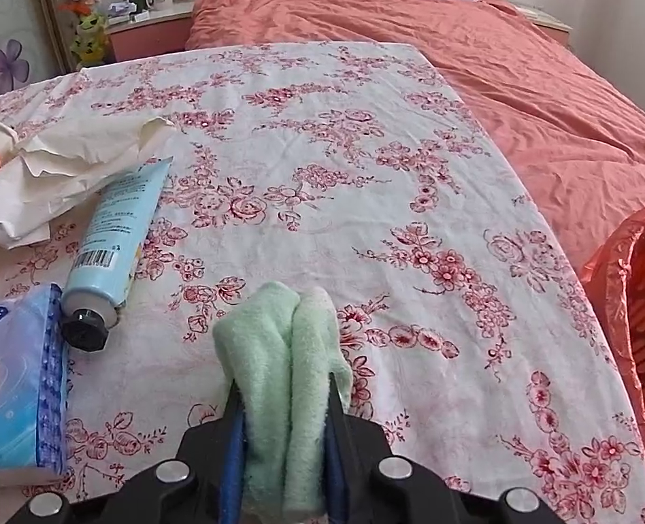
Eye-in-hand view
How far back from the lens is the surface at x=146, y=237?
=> approx. 17.5 cm
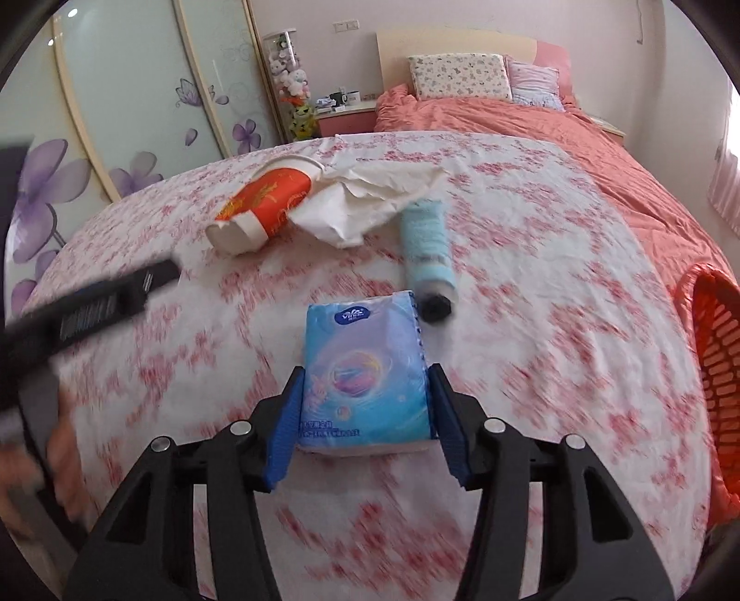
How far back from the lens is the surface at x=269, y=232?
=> approx. 18.6 cm
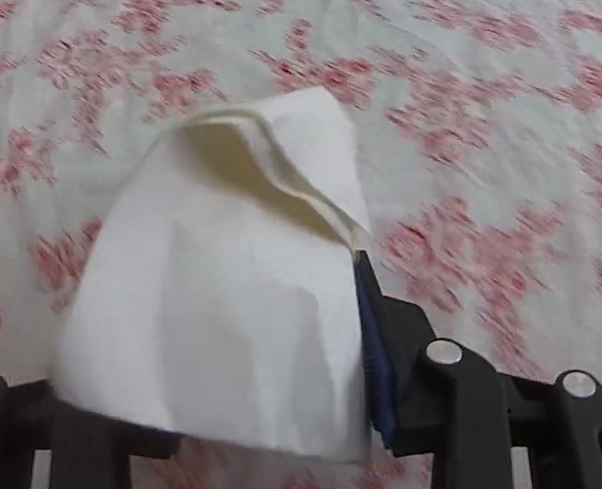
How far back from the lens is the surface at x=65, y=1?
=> approx. 19.5 cm
